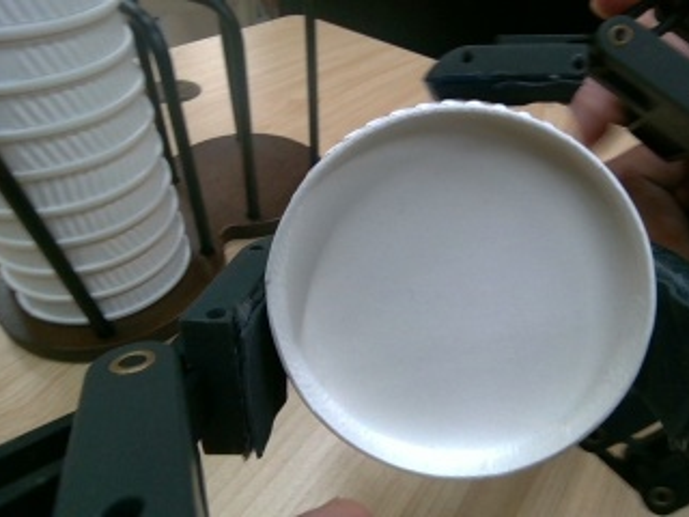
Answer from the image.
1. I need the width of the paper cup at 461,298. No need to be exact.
63 mm.
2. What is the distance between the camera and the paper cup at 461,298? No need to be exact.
82 mm.
